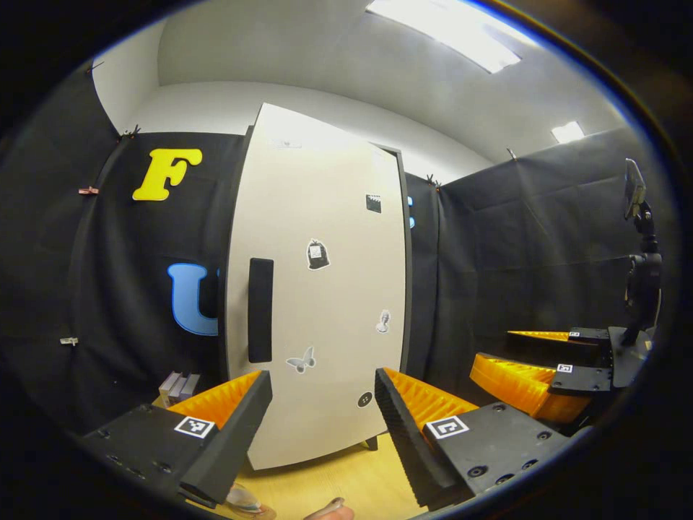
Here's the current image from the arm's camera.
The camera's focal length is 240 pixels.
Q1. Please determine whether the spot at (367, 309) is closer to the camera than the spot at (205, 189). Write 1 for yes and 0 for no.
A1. 1

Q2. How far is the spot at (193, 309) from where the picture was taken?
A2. 680 millimeters

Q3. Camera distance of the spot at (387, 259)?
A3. 457 millimeters

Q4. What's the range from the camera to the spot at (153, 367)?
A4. 555 millimeters

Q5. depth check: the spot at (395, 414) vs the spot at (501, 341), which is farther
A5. The spot at (501, 341)

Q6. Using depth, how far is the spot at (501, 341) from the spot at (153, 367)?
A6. 1524 millimeters

